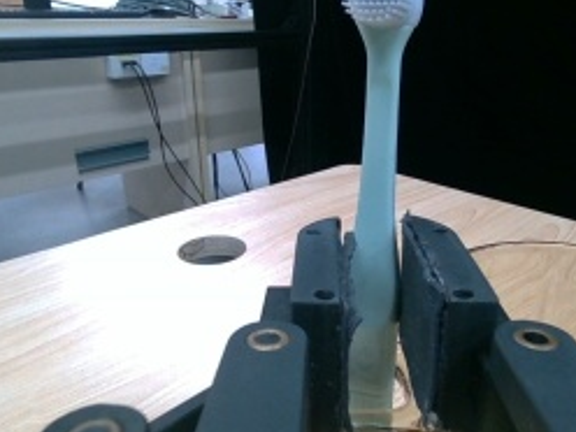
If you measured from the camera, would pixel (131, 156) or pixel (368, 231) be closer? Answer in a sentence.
Between pixel (131, 156) and pixel (368, 231), the one closer to the camera is pixel (368, 231).
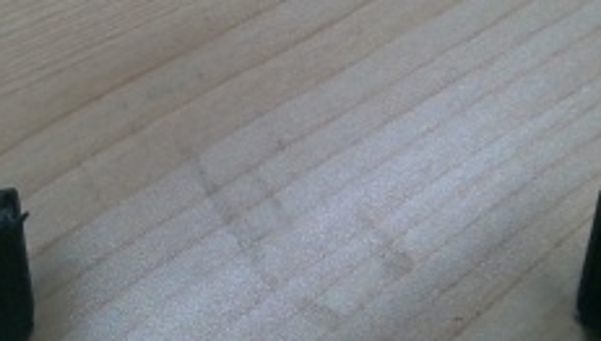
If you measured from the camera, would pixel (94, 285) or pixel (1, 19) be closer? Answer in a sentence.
Between pixel (94, 285) and pixel (1, 19), the one closer to the camera is pixel (94, 285).
